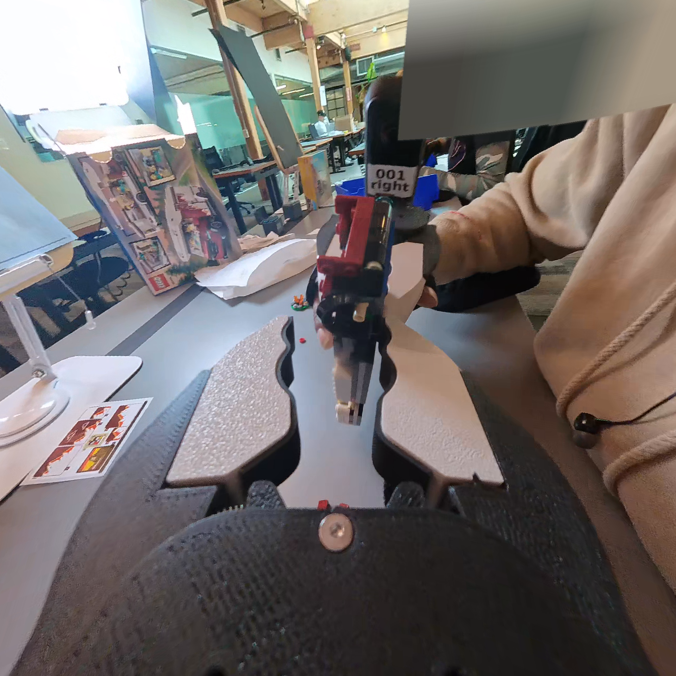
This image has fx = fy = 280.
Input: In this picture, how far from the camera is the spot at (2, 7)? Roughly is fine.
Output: approximately 42 centimeters
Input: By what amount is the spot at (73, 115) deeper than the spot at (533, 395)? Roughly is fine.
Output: approximately 31 centimeters
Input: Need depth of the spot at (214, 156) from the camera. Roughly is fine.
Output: approximately 404 centimeters
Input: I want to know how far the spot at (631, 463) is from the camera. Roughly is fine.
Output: approximately 16 centimeters
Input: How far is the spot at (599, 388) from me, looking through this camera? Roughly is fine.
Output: approximately 20 centimeters
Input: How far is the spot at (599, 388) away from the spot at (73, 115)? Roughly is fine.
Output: approximately 95 centimeters
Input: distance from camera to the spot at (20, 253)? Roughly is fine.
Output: approximately 31 centimeters
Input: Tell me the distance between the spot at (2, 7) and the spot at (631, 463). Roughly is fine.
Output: approximately 91 centimeters
